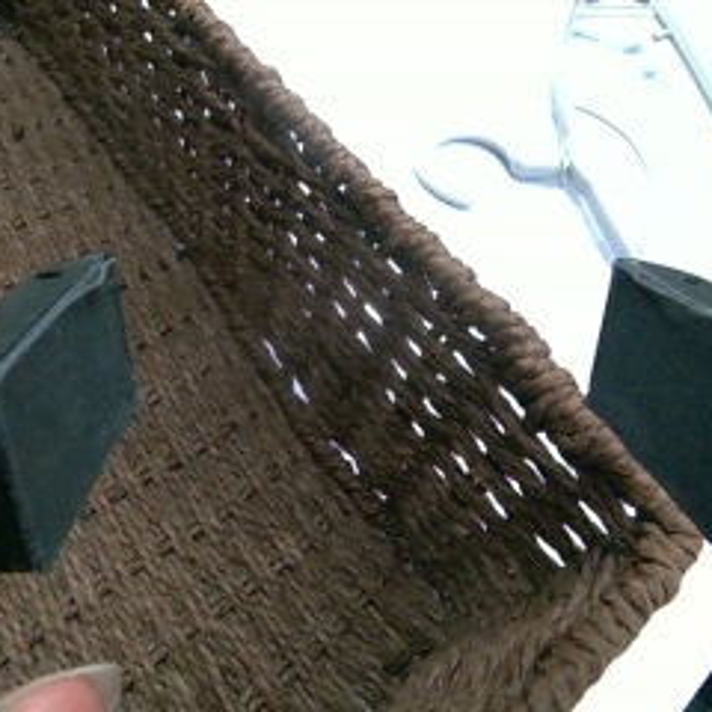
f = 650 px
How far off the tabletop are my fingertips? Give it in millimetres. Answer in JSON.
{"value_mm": 138}
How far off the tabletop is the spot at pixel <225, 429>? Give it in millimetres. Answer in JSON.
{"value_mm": 0}
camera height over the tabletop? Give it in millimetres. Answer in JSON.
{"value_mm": 225}
